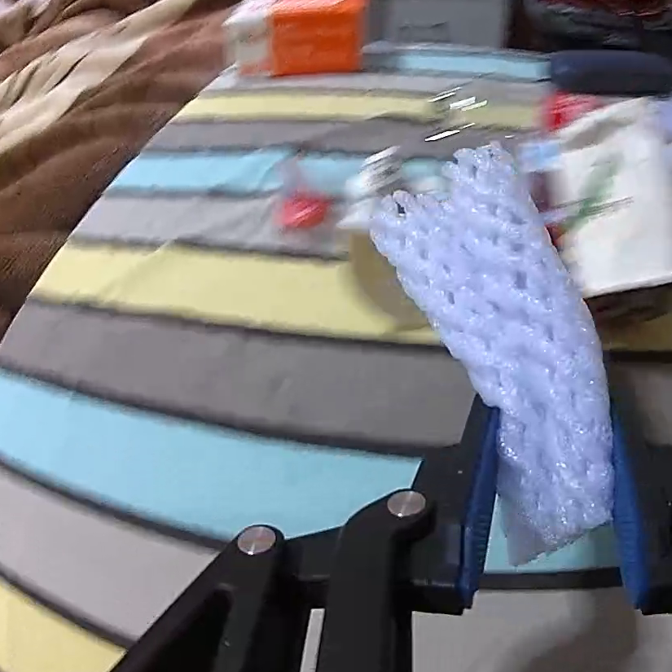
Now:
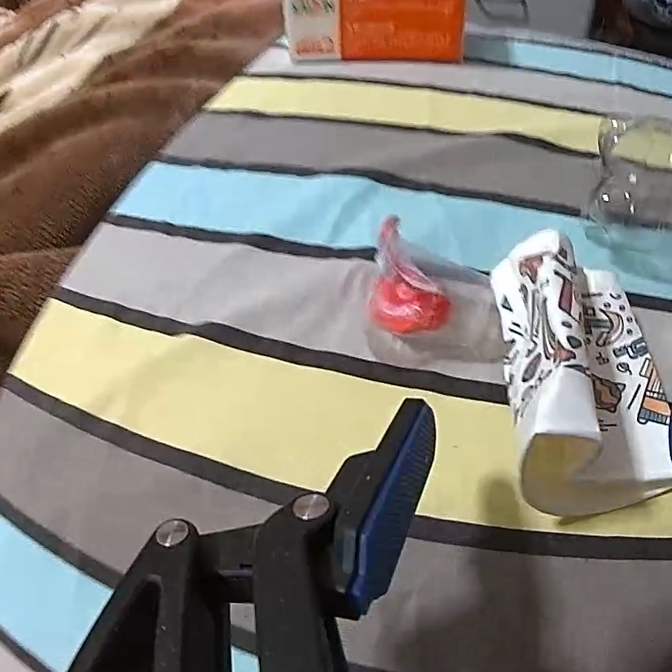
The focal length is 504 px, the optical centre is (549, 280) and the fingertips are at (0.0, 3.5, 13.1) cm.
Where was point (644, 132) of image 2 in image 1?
[500, 105]
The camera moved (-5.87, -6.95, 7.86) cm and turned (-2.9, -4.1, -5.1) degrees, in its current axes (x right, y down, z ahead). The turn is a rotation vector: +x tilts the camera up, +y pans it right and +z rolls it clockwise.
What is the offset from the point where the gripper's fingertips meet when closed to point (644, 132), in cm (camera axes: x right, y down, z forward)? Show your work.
Same point in image 1: (500, 105)
Lens distortion: too large to triangulate
Depth by eye ≈ 21.8 cm
Right of the camera ≈ 4.3 cm
Down from the camera ≈ -6.7 cm
From the fingertips = (right, down, depth) - fingertips = (4.3, -6.7, 21.8) - (0.0, 3.5, 13.1) = (4.3, -10.2, 8.7) cm
Between the fingers? no
